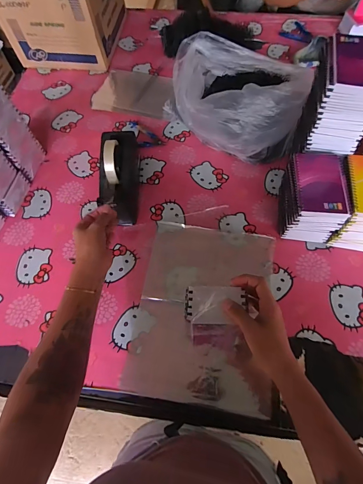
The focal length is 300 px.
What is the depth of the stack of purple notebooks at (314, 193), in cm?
60.0
